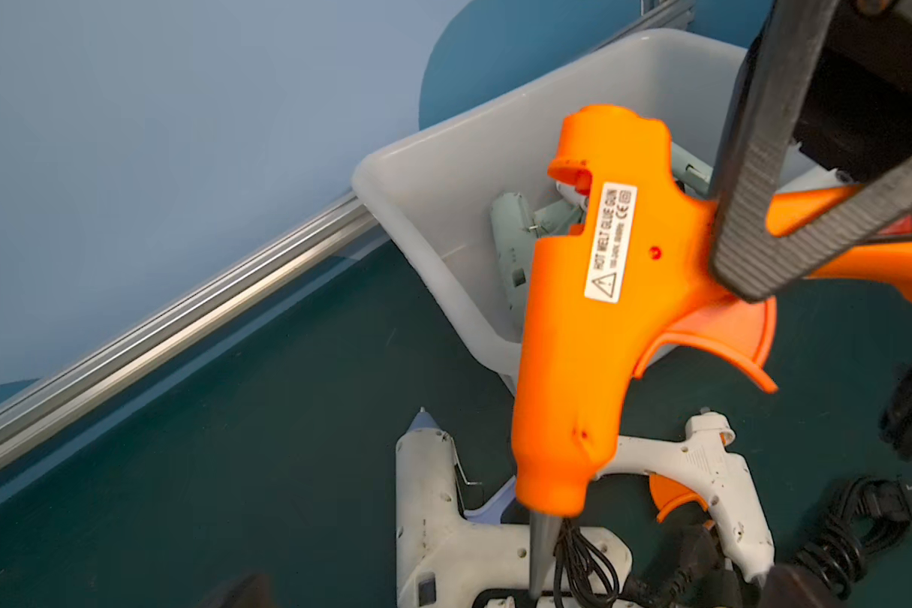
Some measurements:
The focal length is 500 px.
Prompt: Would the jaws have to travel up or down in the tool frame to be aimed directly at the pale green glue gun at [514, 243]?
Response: Down

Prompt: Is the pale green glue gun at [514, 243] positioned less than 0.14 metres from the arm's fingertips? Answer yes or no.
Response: No

